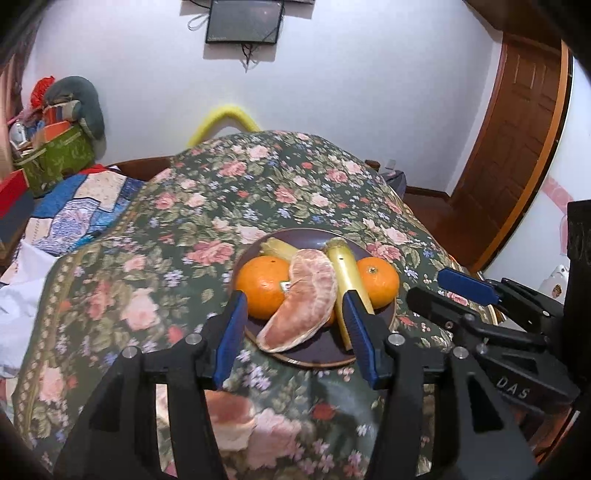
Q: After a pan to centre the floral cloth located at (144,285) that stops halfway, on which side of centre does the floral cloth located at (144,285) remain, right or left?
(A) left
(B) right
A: A
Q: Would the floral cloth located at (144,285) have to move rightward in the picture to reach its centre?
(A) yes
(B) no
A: A
